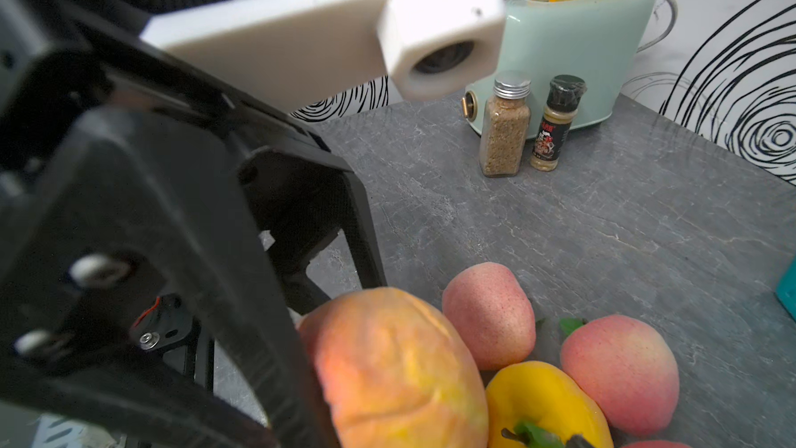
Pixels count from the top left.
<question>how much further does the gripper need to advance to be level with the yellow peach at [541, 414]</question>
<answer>5.5 cm</answer>
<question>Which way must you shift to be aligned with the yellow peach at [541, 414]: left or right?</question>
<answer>right</answer>
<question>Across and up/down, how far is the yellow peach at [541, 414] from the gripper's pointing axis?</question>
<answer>right by 7.2 cm, down by 7.2 cm</answer>
